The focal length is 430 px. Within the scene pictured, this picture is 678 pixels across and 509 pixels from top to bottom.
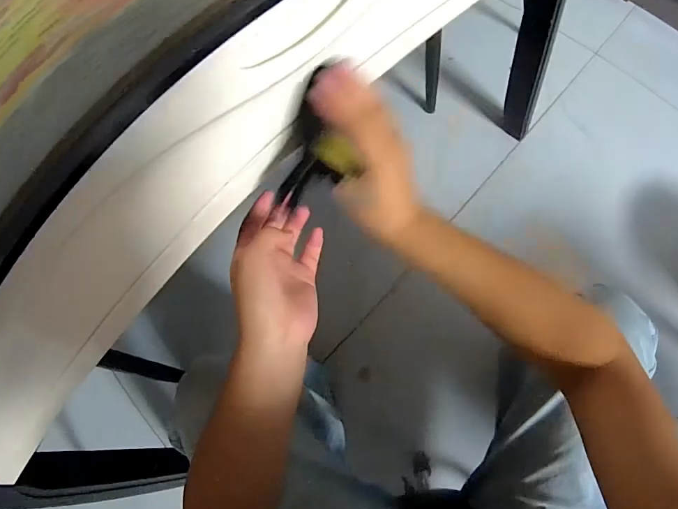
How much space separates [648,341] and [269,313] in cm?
37.1

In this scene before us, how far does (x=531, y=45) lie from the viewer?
70.5cm

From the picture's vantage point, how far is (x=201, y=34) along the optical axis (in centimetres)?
17.1

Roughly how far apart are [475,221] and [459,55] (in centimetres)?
56.8

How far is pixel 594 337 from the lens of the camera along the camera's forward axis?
0.941 feet

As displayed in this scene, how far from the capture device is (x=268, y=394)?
0.312 metres

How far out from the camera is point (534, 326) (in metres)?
0.306

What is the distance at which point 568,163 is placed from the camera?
3.024 ft

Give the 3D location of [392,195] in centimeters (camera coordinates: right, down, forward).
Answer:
(4.3, -4.7, 34.0)

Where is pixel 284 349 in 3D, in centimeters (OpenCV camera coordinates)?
(-4.2, 7.1, 31.5)

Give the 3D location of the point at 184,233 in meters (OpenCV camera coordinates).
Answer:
(-0.120, -0.015, 0.313)

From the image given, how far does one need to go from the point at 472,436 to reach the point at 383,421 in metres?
0.185

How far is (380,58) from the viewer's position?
33.8 centimetres

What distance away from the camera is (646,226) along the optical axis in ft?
2.749

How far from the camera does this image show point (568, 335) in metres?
0.294
